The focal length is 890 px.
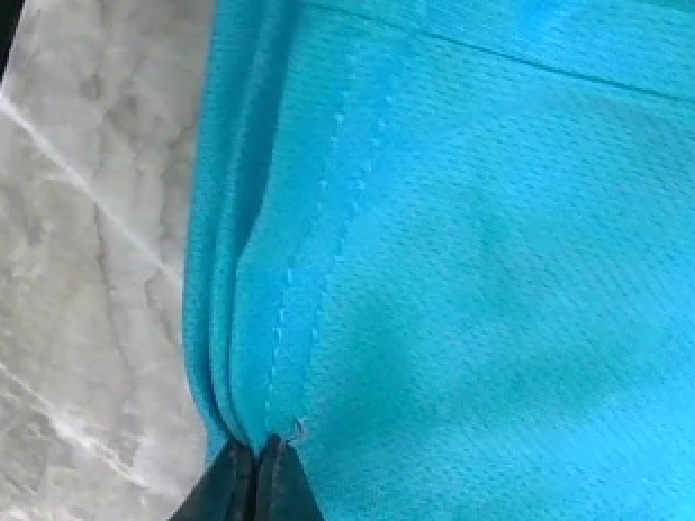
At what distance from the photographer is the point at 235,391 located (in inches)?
5.60

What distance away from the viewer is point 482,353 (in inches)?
5.56

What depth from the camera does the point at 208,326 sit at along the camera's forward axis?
0.141m

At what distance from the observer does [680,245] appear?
5.36 inches

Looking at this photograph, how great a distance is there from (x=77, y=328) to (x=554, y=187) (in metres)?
0.081

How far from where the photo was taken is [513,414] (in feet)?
0.470

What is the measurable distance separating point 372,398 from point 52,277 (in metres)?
0.057

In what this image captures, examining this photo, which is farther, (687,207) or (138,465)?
(138,465)

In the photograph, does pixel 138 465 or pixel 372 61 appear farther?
pixel 138 465

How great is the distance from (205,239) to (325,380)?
0.098 feet

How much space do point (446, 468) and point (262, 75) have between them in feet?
0.227

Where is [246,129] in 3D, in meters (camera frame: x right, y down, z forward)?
(-0.015, -0.019, 0.134)

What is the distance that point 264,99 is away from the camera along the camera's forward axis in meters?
0.134

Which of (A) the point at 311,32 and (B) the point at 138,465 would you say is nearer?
(A) the point at 311,32

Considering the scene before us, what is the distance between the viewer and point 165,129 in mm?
138

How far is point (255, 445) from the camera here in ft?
0.472

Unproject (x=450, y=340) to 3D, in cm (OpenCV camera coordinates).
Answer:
(1.6, 1.3, 14.1)

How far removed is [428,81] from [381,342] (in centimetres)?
4.0

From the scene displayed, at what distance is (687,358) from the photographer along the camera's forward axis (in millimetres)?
140

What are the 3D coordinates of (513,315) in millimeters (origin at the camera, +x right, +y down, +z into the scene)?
(26, 9, 139)
